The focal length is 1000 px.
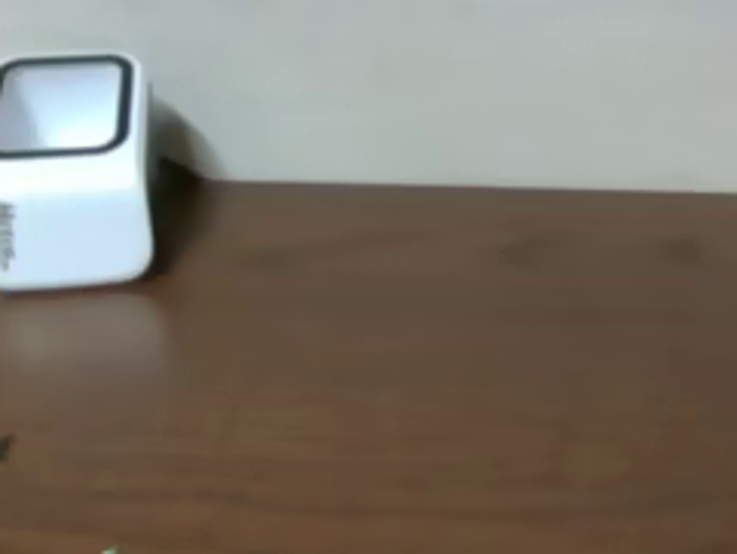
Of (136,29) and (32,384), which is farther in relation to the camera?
(136,29)

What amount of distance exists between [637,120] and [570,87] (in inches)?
1.80

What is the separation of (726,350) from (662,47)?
0.209 meters

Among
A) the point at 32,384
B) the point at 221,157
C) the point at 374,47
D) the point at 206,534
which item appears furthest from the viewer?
the point at 221,157

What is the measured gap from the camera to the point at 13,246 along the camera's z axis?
1.646 feet

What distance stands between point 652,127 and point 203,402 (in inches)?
12.71

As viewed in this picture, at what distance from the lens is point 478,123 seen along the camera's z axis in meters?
0.602

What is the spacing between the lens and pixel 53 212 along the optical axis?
1.622ft

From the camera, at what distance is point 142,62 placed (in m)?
0.555

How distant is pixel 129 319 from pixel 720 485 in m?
0.284

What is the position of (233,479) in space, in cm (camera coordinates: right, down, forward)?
(-4.9, 7.6, 37.8)

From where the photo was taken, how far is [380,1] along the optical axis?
1.891 ft

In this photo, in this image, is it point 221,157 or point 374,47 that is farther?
point 221,157

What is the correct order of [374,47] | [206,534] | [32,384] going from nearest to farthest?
1. [206,534]
2. [32,384]
3. [374,47]

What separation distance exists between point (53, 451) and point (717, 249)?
34.9 centimetres

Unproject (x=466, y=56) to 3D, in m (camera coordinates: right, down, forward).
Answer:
(0.059, -0.128, 0.584)

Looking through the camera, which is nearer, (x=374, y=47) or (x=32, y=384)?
(x=32, y=384)

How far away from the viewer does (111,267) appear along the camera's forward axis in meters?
0.512

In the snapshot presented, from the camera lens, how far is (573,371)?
0.429 meters

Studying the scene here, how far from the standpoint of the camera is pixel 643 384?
0.419m

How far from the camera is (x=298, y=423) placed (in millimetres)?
408

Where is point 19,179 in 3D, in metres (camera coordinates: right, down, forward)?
(-0.162, -0.045, 0.493)

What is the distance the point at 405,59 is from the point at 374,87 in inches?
0.99
